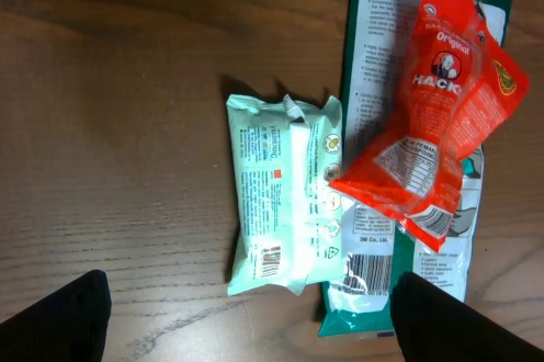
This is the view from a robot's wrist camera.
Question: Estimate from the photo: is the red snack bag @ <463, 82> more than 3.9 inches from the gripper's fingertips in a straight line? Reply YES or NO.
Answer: YES.

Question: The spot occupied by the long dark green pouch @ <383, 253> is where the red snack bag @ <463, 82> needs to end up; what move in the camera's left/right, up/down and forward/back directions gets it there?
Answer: Left 1.1 inches, then down 4.5 inches, then forward 2.1 inches.

